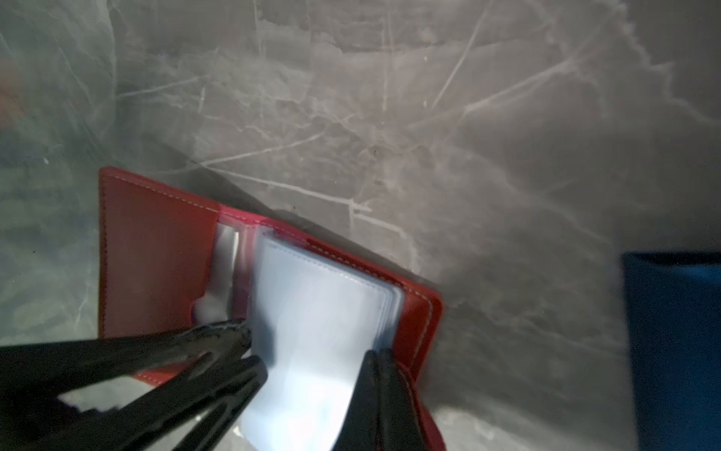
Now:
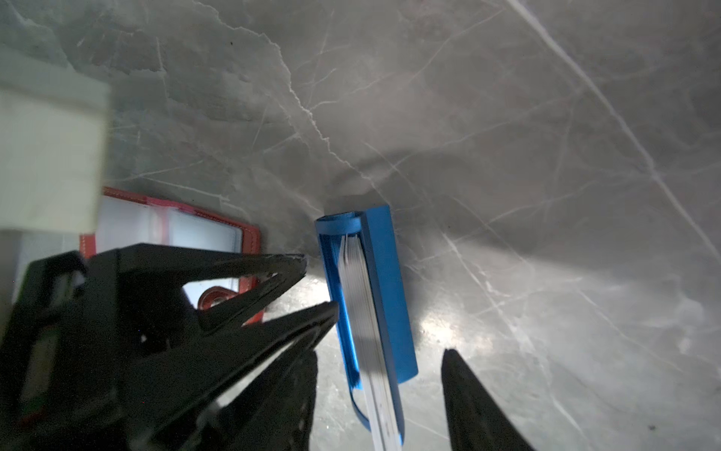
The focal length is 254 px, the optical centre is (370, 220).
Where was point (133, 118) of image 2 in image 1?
[195, 67]
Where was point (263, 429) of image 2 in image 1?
on the gripper
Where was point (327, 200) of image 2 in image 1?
[632, 217]
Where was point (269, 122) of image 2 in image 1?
[492, 41]
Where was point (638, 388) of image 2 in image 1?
out of view
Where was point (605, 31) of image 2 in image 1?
out of view
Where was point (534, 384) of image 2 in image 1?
out of view
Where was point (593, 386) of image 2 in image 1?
out of view
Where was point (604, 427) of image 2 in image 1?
out of view
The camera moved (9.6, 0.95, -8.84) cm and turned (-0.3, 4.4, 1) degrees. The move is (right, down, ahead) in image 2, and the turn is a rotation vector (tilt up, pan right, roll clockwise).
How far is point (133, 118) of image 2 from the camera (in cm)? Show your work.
In image 1: (195, 67)
Lens distortion: small, but non-square pixels can throw off triangulation
Depth by eye ≈ 19.7 cm
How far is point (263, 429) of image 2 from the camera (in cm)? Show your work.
In image 1: it moves with the camera, so can't triangulate
Depth by eye ≈ 6.1 cm
